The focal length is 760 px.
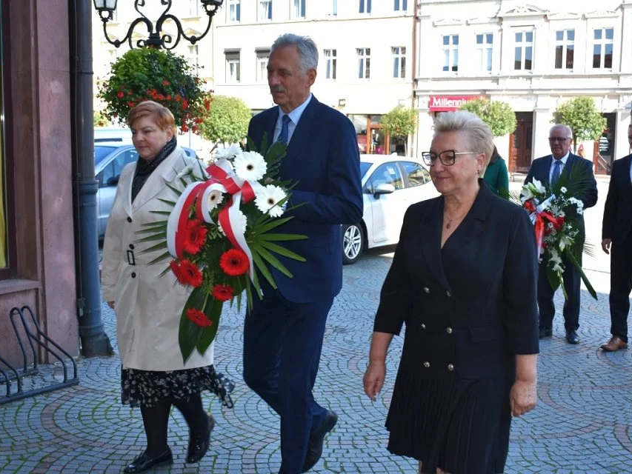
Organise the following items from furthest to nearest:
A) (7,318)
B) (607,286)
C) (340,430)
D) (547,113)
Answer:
(547,113) → (607,286) → (7,318) → (340,430)

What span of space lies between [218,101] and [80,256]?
34.0 m

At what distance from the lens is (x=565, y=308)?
734cm

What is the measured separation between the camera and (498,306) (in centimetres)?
297

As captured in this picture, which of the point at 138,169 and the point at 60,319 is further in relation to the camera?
the point at 60,319

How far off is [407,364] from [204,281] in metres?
0.97

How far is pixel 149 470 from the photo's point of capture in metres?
4.16

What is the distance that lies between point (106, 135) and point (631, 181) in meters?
10.1

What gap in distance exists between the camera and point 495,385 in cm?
294

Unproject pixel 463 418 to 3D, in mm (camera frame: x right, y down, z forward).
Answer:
(570, 700, 2921)

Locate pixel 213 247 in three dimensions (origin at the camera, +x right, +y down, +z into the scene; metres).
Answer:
(-0.45, 0.05, 3.34)

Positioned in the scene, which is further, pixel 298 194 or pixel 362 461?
pixel 362 461

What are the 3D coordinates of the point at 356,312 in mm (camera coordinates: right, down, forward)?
(455, 854, 8597)

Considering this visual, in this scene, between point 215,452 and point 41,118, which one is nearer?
point 215,452

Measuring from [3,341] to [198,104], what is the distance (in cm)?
347

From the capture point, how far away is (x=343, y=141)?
3604 millimetres

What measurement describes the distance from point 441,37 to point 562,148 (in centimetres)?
3630

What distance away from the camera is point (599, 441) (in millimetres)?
4752

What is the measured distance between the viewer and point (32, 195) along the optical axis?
6024 millimetres

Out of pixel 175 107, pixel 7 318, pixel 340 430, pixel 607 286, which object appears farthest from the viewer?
pixel 607 286

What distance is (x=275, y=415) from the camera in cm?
521

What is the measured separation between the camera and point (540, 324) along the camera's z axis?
7.28 meters

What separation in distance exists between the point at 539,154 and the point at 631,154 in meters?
34.0
